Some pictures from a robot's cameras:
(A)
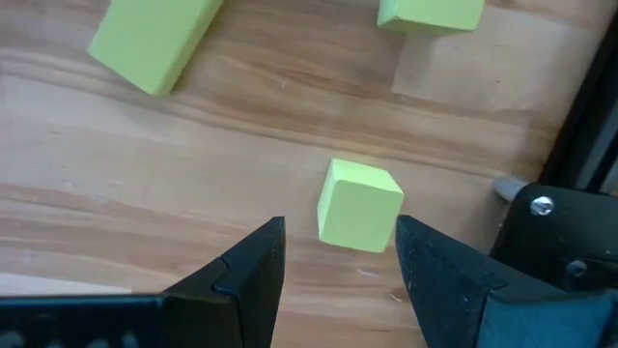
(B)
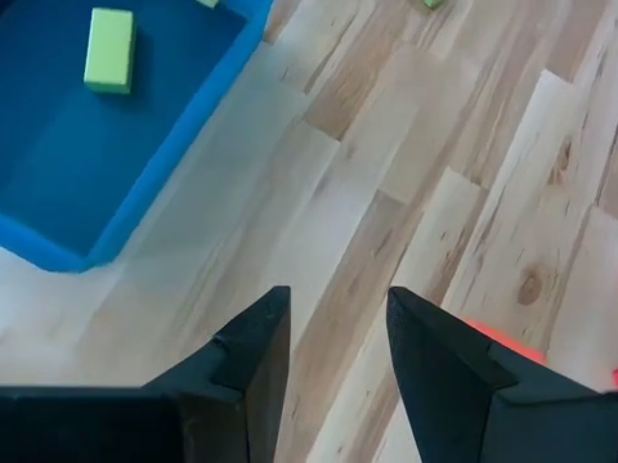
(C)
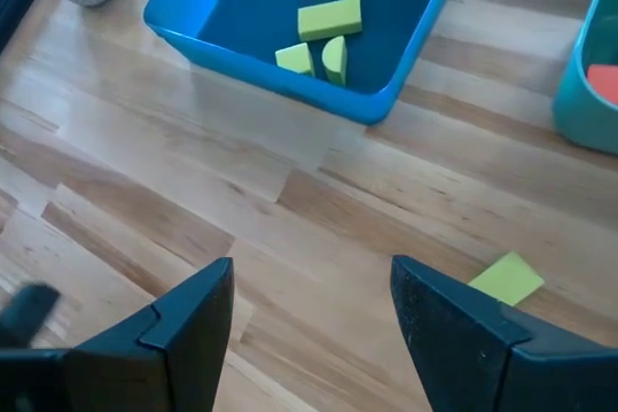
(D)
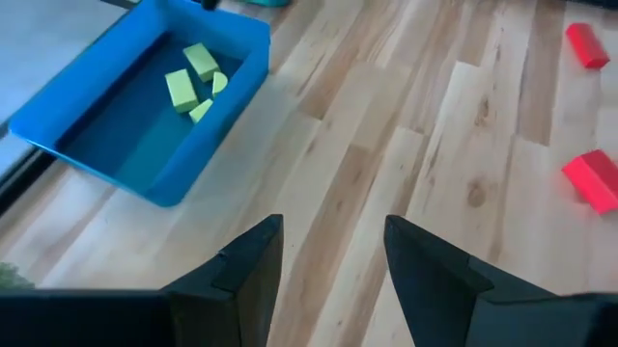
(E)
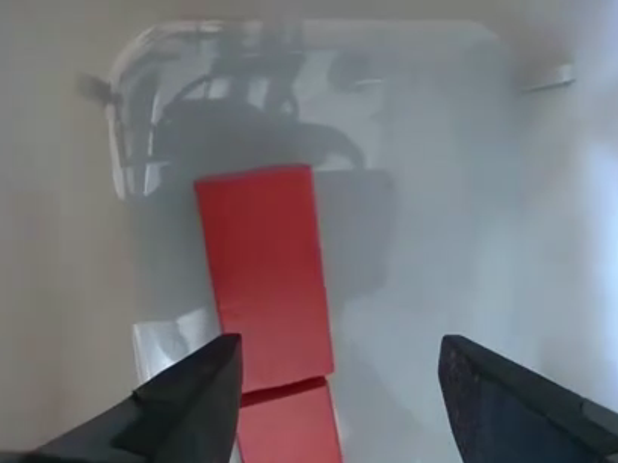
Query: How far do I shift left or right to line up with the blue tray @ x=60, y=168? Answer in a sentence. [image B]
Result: My estimate is 191 millimetres to the left.
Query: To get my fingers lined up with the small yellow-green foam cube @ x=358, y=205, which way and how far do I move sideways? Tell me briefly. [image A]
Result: About 8 millimetres to the right.
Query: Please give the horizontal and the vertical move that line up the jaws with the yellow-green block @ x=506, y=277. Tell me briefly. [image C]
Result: Roughly 150 millimetres to the right and 84 millimetres down.
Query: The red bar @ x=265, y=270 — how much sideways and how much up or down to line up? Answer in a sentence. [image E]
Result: Jog 21 millimetres to the left and 11 millimetres up.
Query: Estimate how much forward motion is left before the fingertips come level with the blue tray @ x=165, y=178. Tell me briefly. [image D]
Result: Estimated 182 millimetres.
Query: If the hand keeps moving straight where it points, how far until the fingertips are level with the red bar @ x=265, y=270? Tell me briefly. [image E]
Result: The red bar @ x=265, y=270: 29 millimetres.
